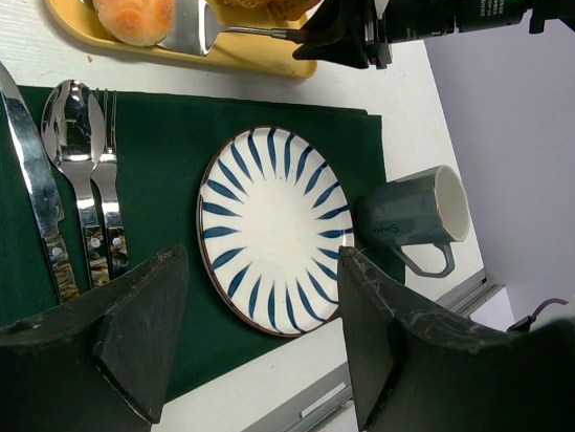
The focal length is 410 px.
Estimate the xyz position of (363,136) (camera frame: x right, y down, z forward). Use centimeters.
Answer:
(9.8, -10.1, 52.7)

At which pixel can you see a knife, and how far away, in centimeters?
[34,177], 25.7 centimeters

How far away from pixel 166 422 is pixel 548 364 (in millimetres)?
323

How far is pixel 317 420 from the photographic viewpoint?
1.367ft

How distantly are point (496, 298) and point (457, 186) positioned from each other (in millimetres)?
417

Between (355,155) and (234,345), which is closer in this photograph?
(234,345)

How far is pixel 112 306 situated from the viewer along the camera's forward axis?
0.09m

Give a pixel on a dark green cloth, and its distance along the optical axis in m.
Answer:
(159, 131), 0.328 m

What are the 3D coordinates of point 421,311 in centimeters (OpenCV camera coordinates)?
(2.8, 2.0, 8.7)

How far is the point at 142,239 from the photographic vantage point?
0.31 m

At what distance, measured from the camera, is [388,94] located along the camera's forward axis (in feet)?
2.11

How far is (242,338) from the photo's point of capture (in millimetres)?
358

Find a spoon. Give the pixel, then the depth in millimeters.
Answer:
(72,146), 270 millimeters

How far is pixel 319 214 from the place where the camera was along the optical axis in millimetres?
450

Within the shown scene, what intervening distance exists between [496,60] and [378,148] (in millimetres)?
397

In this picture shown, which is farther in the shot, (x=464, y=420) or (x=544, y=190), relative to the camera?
(x=544, y=190)

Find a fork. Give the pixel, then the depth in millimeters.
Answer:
[109,199], 291 millimeters

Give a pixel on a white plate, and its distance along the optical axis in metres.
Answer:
(274, 230), 0.402 metres

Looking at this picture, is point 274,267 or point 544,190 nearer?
point 274,267

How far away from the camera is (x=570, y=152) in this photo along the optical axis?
71.4cm

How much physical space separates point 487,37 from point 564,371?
0.88 m

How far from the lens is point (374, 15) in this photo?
0.32m
